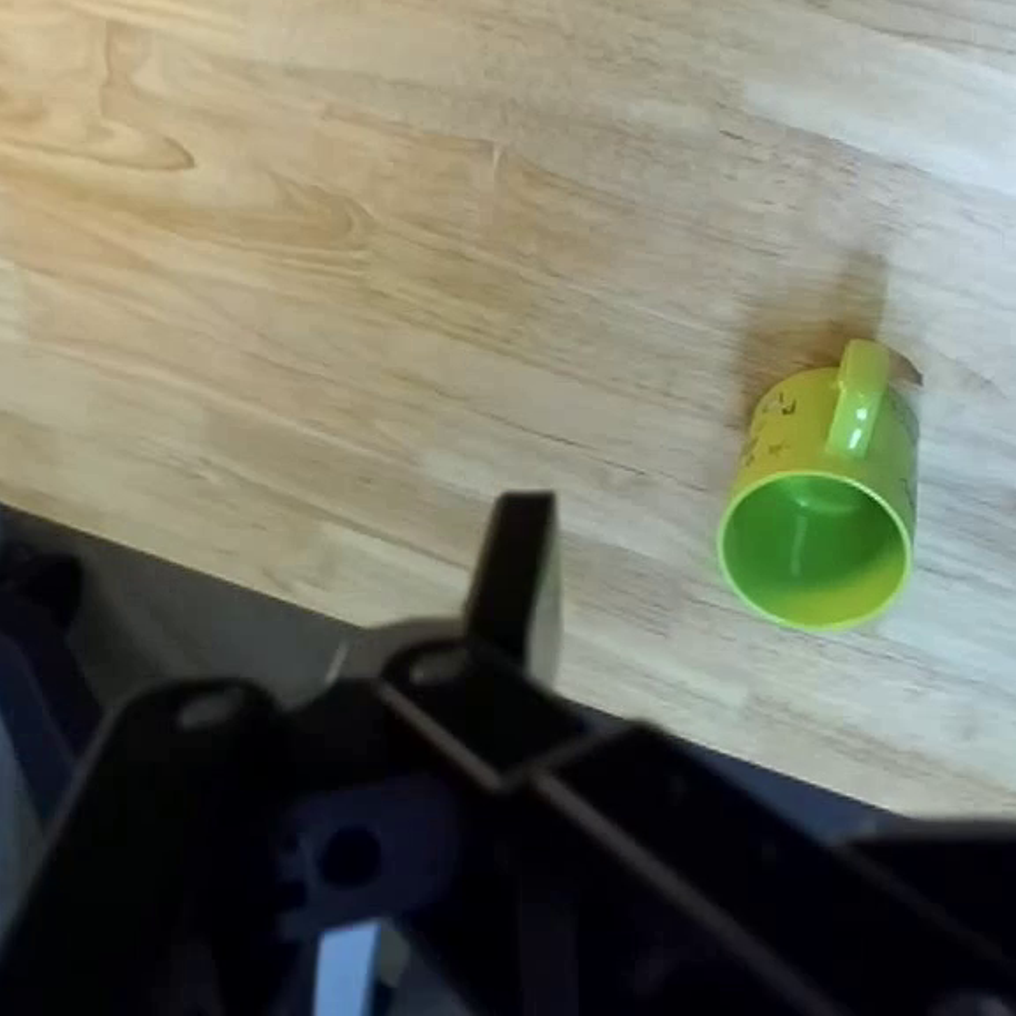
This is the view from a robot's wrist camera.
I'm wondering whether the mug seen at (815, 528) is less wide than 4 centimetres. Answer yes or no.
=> no
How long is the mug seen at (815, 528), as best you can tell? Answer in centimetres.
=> About 12 centimetres.
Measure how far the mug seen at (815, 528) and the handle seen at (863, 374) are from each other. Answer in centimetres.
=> Roughly 11 centimetres.
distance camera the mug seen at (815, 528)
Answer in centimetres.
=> I'd estimate 63 centimetres.
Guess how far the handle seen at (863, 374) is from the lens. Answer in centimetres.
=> It's about 56 centimetres away.
